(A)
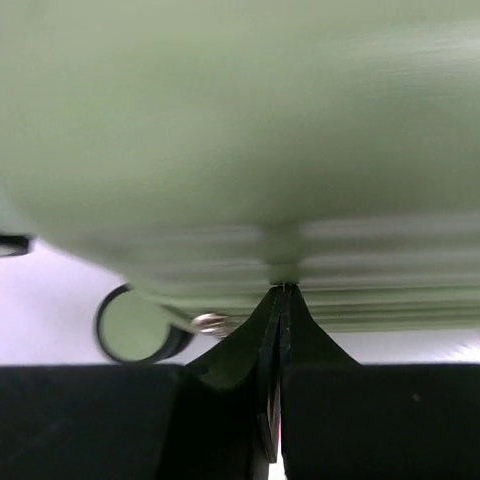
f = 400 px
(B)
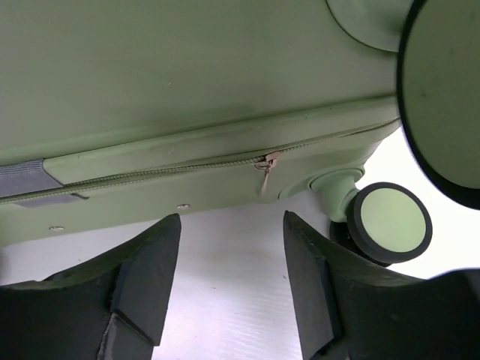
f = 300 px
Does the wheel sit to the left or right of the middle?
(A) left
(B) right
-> B
